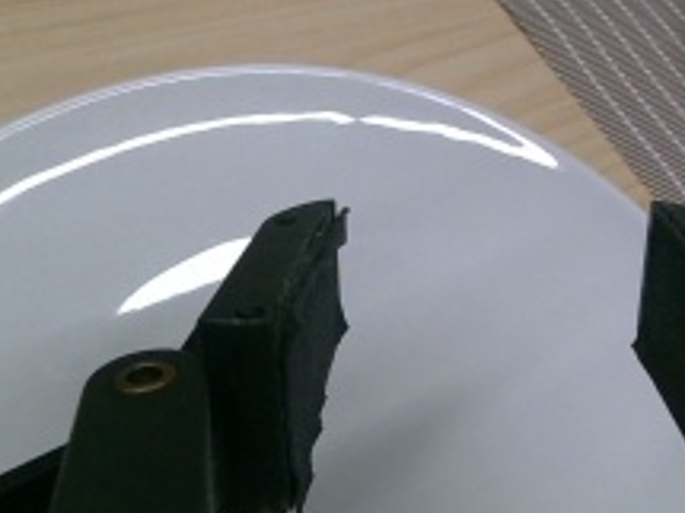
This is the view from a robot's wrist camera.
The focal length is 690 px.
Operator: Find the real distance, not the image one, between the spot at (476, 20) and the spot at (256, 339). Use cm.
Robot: 18.2 cm
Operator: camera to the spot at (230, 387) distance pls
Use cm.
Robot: 8.0 cm
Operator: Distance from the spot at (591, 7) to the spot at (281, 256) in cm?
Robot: 20.4 cm
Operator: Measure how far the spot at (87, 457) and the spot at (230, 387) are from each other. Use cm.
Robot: 1.8 cm
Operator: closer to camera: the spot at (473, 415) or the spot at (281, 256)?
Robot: the spot at (281, 256)
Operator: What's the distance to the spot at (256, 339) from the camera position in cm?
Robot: 7.8 cm
